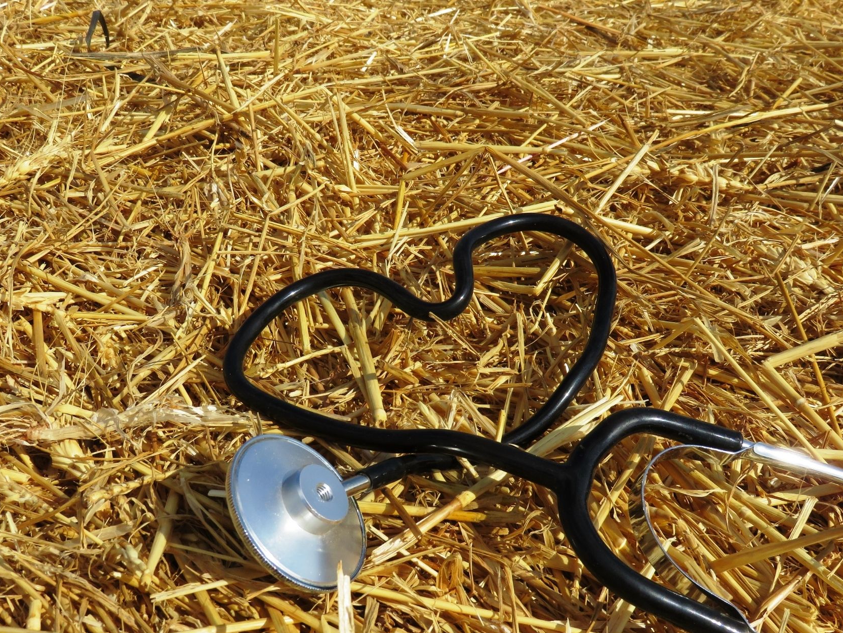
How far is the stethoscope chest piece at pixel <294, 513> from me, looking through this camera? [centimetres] about 30.8 cm
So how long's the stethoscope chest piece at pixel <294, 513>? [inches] about 1.8 in
